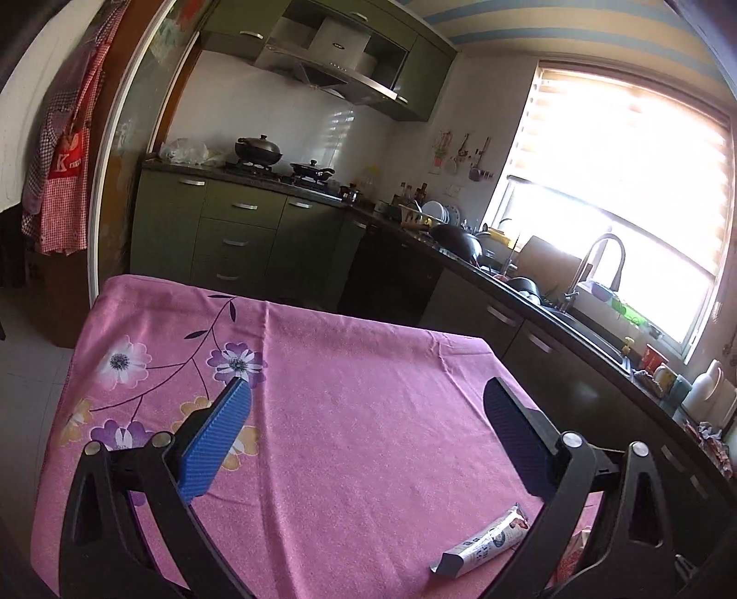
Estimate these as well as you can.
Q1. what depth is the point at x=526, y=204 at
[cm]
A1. That's 139.7 cm.

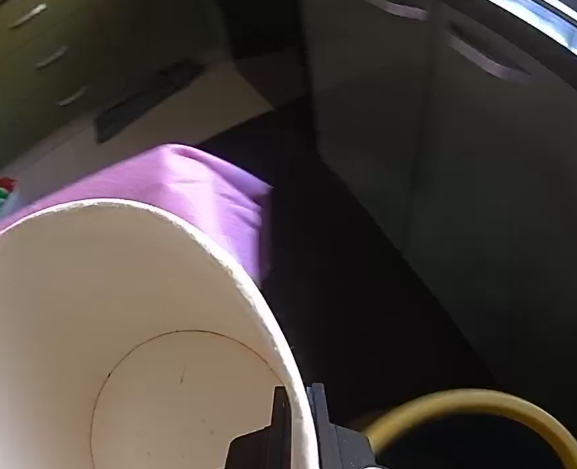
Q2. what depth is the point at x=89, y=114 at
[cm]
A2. That's 157.5 cm.

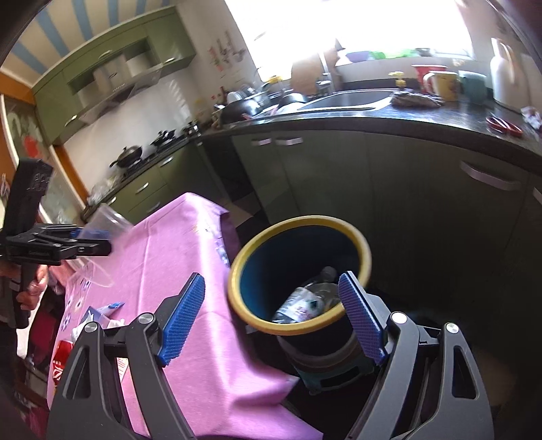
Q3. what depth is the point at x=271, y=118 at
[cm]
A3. That's 75.3 cm.

